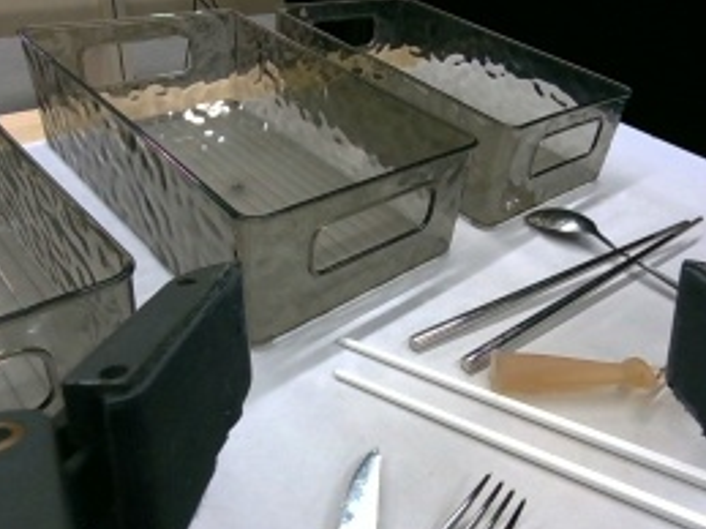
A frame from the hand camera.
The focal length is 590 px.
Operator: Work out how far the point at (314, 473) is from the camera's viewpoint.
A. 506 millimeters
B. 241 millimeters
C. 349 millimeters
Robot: B.
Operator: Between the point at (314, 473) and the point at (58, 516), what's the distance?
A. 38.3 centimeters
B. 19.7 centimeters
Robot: B.
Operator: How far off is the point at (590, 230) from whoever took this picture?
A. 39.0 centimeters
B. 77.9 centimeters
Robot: A.
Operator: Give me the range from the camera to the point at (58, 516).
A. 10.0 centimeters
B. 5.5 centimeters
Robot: B.
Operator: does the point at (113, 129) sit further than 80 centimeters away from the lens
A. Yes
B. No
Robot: B.
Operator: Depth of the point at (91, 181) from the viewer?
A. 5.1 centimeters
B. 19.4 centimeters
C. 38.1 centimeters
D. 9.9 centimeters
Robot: C.
